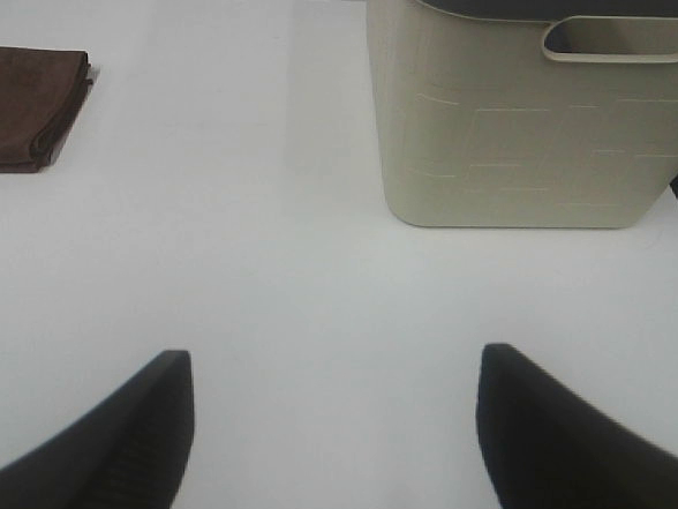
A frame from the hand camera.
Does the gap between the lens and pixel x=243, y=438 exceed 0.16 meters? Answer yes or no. Yes.
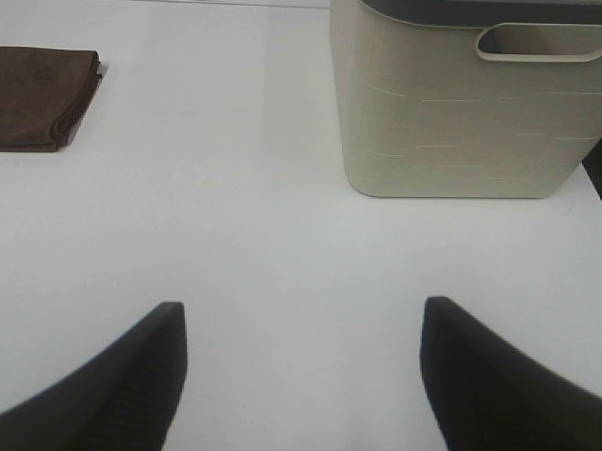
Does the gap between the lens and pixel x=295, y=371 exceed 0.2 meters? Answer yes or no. Yes.
